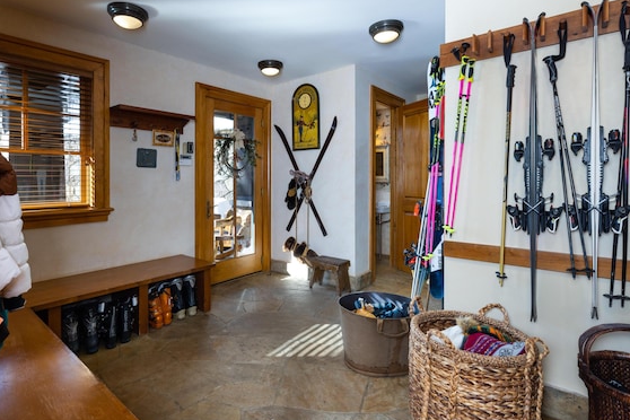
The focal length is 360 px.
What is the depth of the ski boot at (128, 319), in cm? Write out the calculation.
Edge pixels: (128, 296), (127, 342)
Real size: about 34.2 cm
Apparent size = sqrt((128 - 127)^2 + (342 - 296)^2) = 46 px
Depth = focal length * real size / apparent size = 360 * 34.2 / 46 = 267.7 cm
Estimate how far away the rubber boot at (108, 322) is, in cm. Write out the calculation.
Edge pixels: (106, 301), (110, 348)
Real size: about 33.7 cm
Apparent size = sqrt((110 - 106)^2 + (348 - 301)^2) = 47 px
Depth = focal length * real size / apparent size = 360 * 33.7 / 47 = 258.1 cm
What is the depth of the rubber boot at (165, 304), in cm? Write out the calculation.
Edge pixels: (164, 288), (168, 324)
Real size: about 29.7 cm
Apparent size = sqrt((168 - 164)^2 + (324 - 288)^2) = 36 px
Depth = focal length * real size / apparent size = 360 * 29.7 / 36 = 297.0 cm
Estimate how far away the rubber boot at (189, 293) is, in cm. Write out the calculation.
Edge pixels: (188, 275), (190, 316)
Real size: about 35.2 cm
Apparent size = sqrt((190 - 188)^2 + (316 - 275)^2) = 41 px
Depth = focal length * real size / apparent size = 360 * 35.2 / 41 = 309.1 cm
